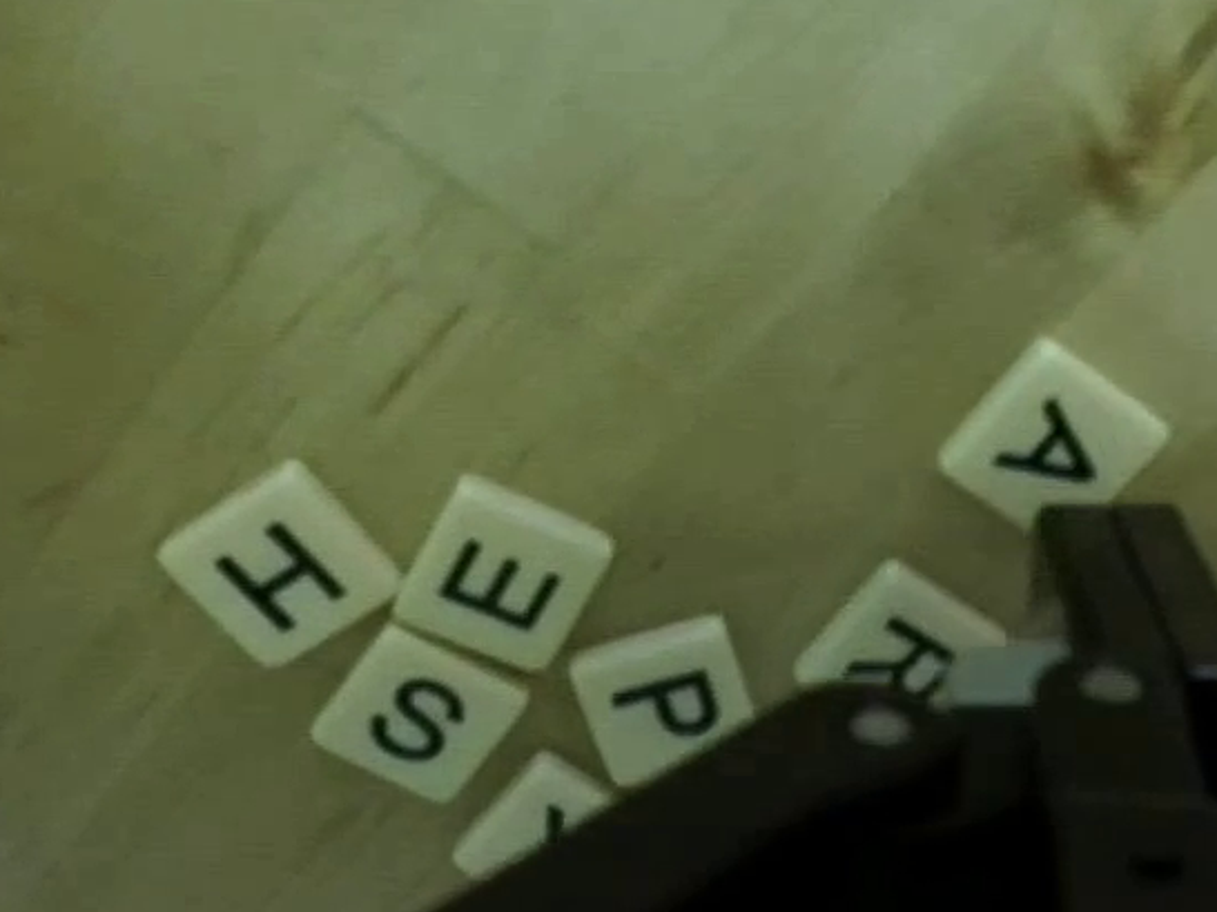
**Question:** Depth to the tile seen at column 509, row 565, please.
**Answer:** About 7.1 in

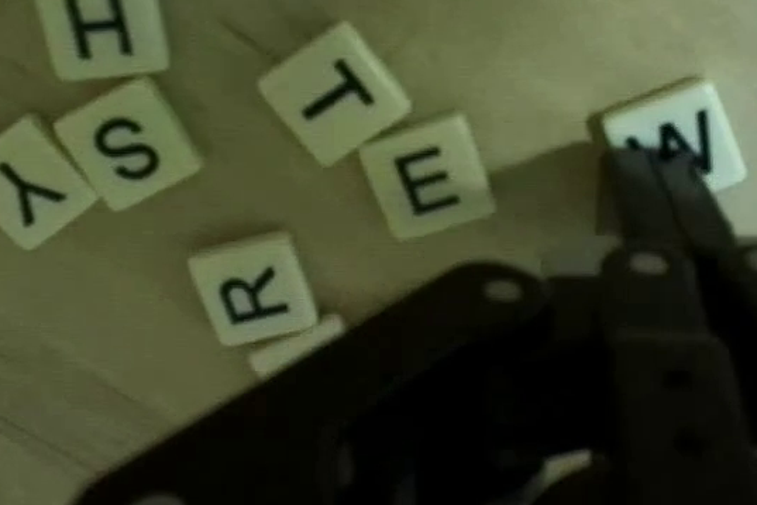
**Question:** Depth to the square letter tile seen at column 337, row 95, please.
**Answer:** About 6.7 in

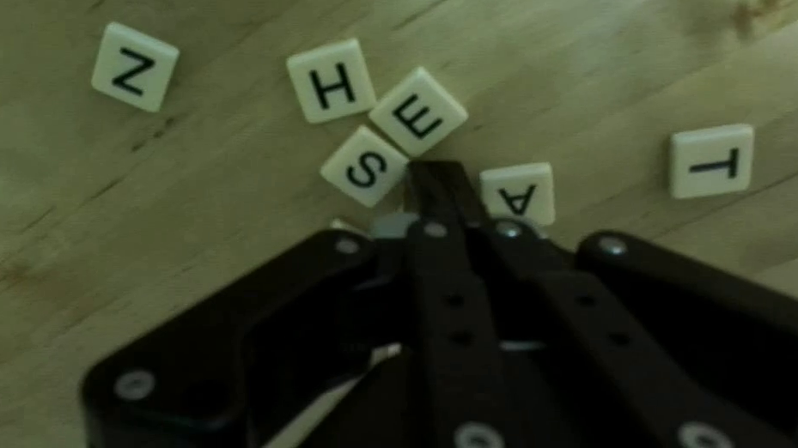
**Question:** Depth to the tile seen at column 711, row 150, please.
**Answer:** About 6.4 in

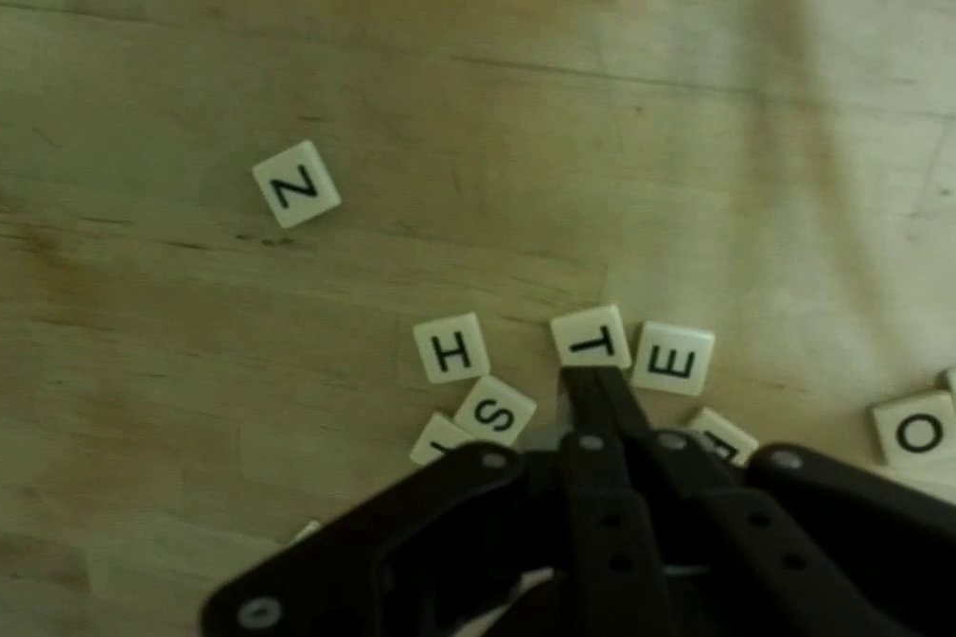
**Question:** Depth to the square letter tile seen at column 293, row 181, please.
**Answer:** About 7.4 in

